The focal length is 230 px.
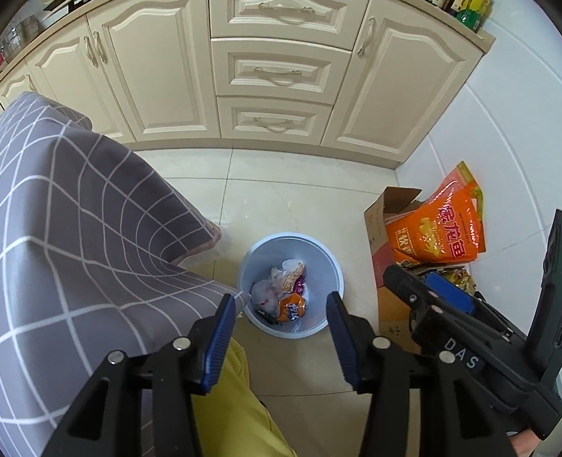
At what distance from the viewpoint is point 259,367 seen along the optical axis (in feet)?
2.12

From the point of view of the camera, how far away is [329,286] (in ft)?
1.89

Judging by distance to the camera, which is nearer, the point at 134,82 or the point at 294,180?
the point at 134,82

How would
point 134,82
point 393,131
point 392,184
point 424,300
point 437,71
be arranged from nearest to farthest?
point 424,300 → point 437,71 → point 134,82 → point 393,131 → point 392,184

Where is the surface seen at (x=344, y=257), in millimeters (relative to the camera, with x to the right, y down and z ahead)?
(236, 104, 830)

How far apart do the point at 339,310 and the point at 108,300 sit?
0.12 metres

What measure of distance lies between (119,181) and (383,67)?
74.0 centimetres

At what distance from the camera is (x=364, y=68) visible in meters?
0.55

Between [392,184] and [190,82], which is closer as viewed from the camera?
[190,82]

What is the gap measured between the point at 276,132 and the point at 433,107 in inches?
24.31

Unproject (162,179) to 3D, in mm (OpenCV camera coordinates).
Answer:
(-115, -49, 201)

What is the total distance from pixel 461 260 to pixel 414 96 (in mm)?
561

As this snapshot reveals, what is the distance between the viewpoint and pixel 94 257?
110 millimetres

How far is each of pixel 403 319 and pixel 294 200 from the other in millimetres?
585

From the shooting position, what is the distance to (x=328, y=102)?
2.290 feet

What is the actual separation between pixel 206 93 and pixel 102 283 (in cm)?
76.3

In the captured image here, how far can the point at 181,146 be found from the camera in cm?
92.3

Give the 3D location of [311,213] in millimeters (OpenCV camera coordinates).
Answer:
(118, -57, 884)

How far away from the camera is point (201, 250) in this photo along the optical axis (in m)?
0.32

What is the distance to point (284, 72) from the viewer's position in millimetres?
594

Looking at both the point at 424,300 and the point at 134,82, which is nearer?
the point at 424,300

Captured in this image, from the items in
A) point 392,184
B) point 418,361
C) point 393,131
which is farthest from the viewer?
point 392,184

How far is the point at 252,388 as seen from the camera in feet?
2.02
